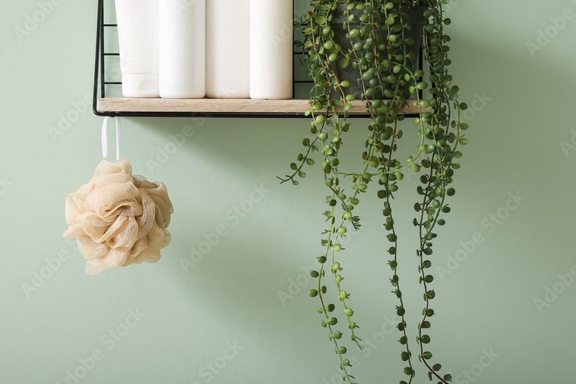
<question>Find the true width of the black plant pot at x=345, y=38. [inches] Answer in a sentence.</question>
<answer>For the black plant pot at x=345, y=38, the width is 4.6 inches.</answer>
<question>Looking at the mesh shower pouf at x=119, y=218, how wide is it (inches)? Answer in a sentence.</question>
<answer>Width-wise, the mesh shower pouf at x=119, y=218 comes in at 5.0 inches.</answer>
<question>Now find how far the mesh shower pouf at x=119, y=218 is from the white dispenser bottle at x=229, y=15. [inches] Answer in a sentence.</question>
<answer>The direct distance between the white dispenser bottle at x=229, y=15 and the mesh shower pouf at x=119, y=218 works out to 10.6 inches.</answer>
